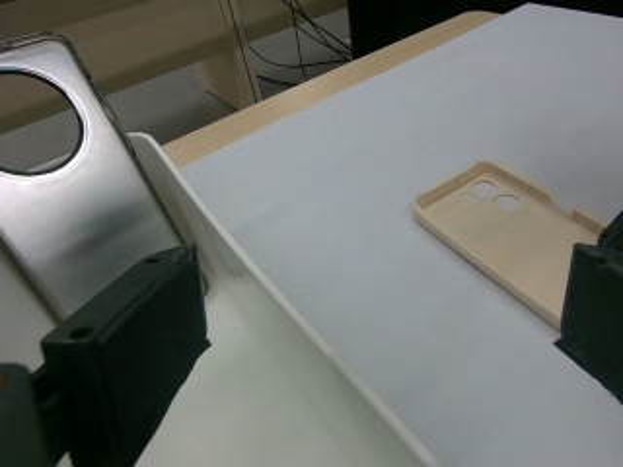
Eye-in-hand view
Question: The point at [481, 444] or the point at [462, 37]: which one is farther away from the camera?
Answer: The more distant is the point at [462, 37].

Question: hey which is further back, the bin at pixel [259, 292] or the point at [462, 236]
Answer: I think the point at [462, 236].

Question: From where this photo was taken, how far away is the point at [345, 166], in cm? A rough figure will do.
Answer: Roughly 36cm from the viewpoint.

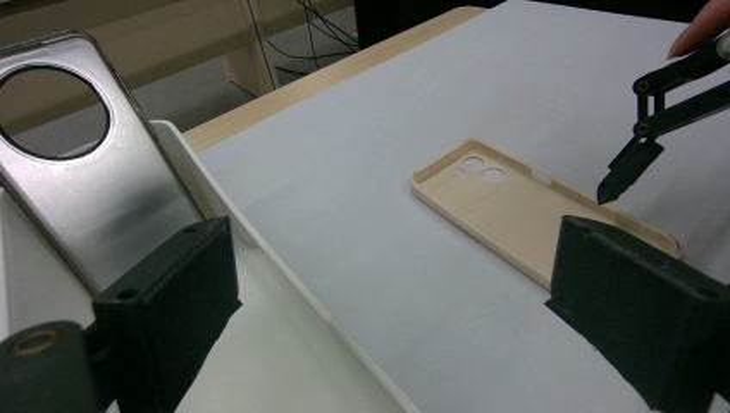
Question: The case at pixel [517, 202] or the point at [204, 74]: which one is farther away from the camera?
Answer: The more distant is the point at [204, 74].

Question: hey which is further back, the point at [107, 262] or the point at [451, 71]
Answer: I think the point at [451, 71].

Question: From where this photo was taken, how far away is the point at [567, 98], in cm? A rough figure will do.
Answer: Roughly 37cm from the viewpoint.

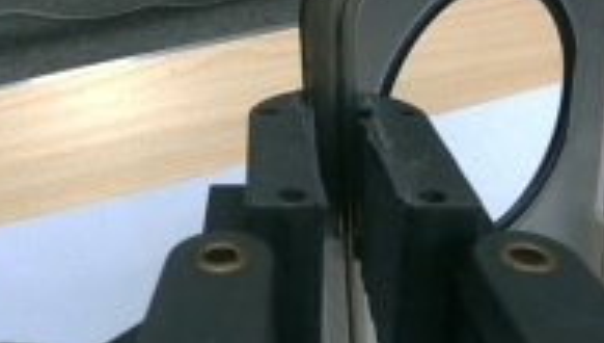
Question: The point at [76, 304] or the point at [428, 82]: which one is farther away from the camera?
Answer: The more distant is the point at [428, 82].

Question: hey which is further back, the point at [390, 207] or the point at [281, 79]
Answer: I think the point at [281, 79].

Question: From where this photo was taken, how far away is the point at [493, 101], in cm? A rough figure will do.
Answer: Roughly 35cm from the viewpoint.

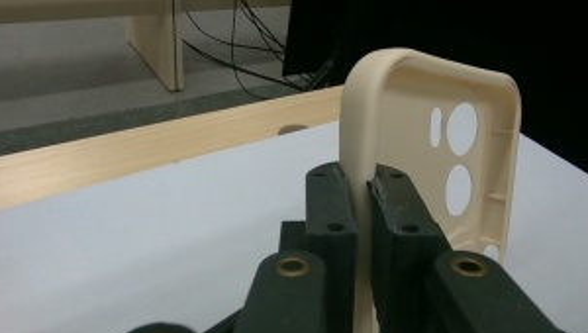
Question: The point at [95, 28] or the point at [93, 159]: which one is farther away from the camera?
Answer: The more distant is the point at [95, 28].

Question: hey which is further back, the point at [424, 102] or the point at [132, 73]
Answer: I think the point at [132, 73].

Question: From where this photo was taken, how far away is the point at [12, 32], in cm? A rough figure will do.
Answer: Roughly 205cm from the viewpoint.

